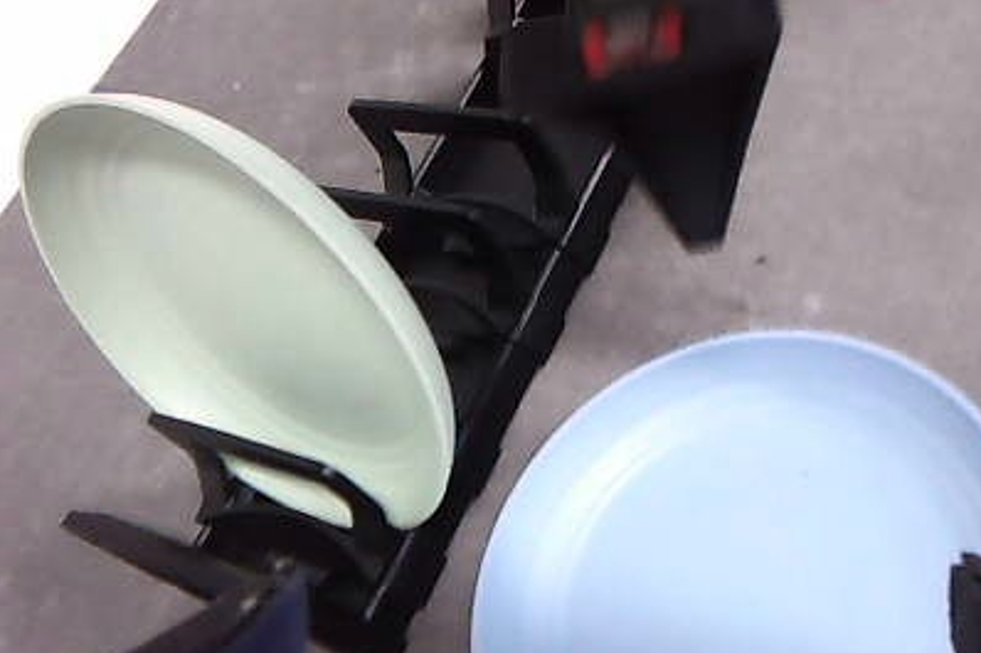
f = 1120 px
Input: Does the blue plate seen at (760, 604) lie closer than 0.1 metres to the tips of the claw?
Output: no
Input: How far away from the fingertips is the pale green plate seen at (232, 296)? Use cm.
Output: 34.8
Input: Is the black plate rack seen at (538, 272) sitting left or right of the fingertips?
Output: left
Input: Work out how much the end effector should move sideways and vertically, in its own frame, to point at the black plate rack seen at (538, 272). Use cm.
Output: left 4.0 / down 5.7
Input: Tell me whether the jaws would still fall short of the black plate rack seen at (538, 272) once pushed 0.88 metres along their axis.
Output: no
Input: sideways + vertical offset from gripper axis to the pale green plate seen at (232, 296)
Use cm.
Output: left 15.6 / down 5.5
